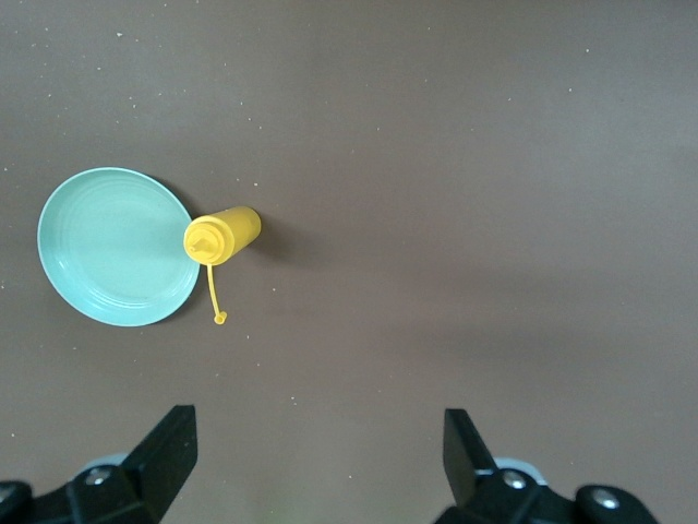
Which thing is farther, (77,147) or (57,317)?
(57,317)

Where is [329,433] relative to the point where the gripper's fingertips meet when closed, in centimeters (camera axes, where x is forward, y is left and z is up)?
(43.7, 2.1, -18.3)

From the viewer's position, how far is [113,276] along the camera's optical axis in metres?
0.542

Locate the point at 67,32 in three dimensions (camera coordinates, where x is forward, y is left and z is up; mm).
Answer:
(481, 328, 266)

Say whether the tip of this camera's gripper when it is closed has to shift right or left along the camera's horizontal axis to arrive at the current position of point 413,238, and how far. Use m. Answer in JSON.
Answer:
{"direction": "right", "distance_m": 0.089}

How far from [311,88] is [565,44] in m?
0.301

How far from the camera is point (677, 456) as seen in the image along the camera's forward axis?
2.005 ft

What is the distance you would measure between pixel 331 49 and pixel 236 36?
0.110m

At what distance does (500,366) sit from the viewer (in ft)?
1.895

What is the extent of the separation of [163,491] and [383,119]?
460 mm

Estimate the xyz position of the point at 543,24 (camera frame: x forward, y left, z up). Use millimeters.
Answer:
(483, -222, 277)

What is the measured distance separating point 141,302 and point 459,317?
418 millimetres

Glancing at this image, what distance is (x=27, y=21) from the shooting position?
0.479 meters

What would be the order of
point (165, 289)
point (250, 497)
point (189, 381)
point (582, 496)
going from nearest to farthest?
1. point (582, 496)
2. point (165, 289)
3. point (189, 381)
4. point (250, 497)

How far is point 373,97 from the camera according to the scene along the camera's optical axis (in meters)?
0.499

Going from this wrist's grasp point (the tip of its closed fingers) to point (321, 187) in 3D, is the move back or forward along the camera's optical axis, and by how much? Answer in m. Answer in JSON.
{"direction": "forward", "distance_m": 0.358}

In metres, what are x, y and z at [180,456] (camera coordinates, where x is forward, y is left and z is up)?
(0.136, 0.056, -0.063)

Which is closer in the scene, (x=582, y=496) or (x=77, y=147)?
(x=582, y=496)

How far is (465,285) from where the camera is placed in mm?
551

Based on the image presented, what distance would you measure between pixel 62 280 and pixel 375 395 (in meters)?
0.434

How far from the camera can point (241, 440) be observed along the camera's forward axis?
0.602 m

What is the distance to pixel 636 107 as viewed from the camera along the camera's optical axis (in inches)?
19.81

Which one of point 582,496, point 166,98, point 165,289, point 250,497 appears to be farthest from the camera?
point 250,497

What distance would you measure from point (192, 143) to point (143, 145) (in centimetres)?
6.0

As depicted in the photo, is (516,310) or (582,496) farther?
(516,310)

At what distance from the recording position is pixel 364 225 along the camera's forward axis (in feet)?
1.747

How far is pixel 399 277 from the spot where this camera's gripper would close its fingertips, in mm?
393
